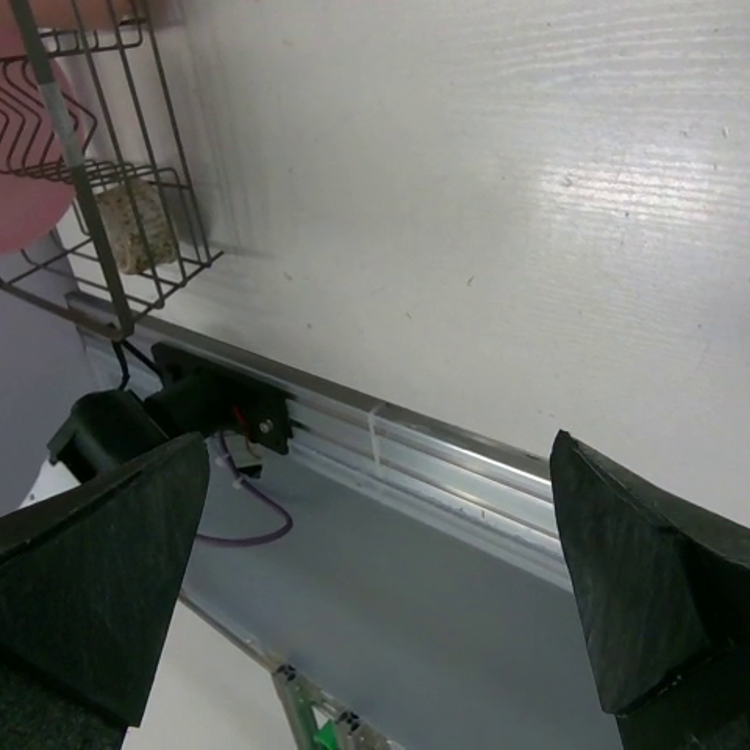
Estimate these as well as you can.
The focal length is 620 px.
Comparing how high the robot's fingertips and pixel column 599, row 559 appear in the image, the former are higher.
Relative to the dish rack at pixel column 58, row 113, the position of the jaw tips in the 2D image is lower.
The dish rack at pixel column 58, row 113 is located 31.7 cm from the end effector's fingertips.
